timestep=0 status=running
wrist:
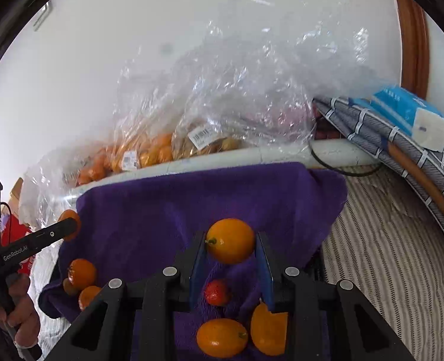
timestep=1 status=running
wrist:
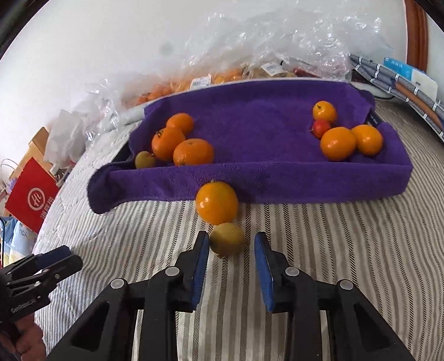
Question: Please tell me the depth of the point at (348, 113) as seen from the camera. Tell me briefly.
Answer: The depth of the point at (348, 113) is 194mm.

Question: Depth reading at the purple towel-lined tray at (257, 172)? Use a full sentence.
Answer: In camera coordinates, the purple towel-lined tray at (257, 172) has a depth of 132mm.

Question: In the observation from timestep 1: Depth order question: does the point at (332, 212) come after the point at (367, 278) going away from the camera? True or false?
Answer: True.

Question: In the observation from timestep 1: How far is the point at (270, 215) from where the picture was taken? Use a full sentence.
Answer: Relative to the camera, the point at (270, 215) sits at a depth of 142mm.

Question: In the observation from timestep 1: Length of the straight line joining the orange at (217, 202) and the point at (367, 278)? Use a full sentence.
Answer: The straight-line distance between the orange at (217, 202) and the point at (367, 278) is 127mm.

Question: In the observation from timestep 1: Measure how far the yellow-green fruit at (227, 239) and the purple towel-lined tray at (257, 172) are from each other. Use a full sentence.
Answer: Measured in 3D, the distance from the yellow-green fruit at (227, 239) to the purple towel-lined tray at (257, 172) is 52mm.

